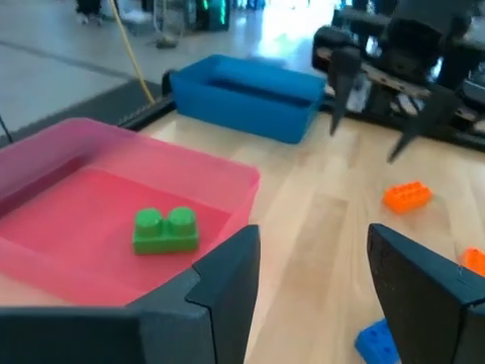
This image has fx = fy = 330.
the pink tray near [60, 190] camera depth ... 393 mm
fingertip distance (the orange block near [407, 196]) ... 379 mm
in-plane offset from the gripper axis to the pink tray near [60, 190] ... 282 mm left, 85 mm down
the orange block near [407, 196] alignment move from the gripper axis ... 160 mm right, 114 mm down
